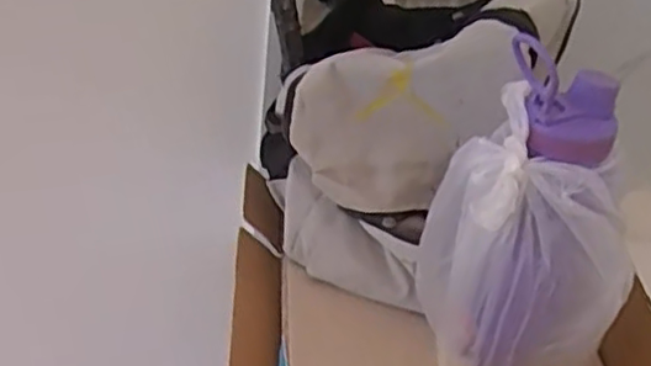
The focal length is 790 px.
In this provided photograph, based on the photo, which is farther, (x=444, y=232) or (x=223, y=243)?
(x=223, y=243)

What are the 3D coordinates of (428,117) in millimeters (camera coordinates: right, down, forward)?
(96, -62, 746)

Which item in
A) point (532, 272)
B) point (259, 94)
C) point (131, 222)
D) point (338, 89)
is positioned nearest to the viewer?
point (532, 272)

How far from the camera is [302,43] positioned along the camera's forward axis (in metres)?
0.863

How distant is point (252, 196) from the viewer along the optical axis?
3.327 ft

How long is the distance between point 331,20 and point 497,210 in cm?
36.5

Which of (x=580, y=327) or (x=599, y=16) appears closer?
(x=580, y=327)

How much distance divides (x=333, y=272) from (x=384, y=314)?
2.62 inches

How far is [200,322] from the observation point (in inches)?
43.33

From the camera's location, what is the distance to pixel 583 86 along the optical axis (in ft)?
1.873

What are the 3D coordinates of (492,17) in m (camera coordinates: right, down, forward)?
(0.152, -0.151, 0.726)

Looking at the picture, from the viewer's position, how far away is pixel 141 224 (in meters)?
0.969

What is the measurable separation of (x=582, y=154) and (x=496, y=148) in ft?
0.200

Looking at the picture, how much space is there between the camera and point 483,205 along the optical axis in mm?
583

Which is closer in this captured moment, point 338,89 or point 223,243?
point 338,89

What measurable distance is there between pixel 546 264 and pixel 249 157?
0.447 meters

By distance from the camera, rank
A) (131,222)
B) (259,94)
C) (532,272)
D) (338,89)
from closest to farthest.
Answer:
(532,272)
(338,89)
(259,94)
(131,222)

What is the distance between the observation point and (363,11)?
85.1cm

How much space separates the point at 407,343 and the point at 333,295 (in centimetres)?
9.8

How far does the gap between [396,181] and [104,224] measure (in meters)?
0.389

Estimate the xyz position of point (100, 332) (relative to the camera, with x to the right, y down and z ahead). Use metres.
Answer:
(-0.314, 0.207, 1.095)

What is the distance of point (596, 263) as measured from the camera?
23.38 inches

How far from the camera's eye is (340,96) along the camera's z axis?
774mm
